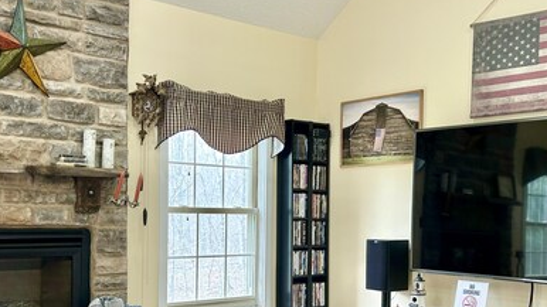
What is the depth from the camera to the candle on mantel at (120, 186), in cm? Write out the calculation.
Opposite edges: (123, 171), (116, 202)
Real size parallel to the image plane ≈ 19.4 cm
Size in pixels = √((123 - 116)² + (202 - 171)²) = 32 px
Focal length ≈ 690 px
Distance = focal length × real size / size in pixels = 690 × 19.4 / 32 = 418.3 cm
